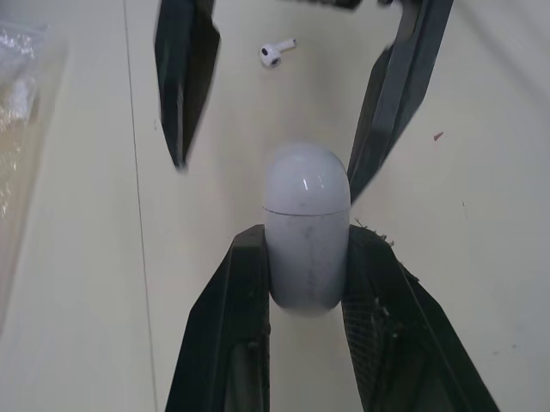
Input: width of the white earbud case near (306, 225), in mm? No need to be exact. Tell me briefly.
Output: Around 20 mm across.
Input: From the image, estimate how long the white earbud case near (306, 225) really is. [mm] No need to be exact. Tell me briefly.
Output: Roughly 41 mm.
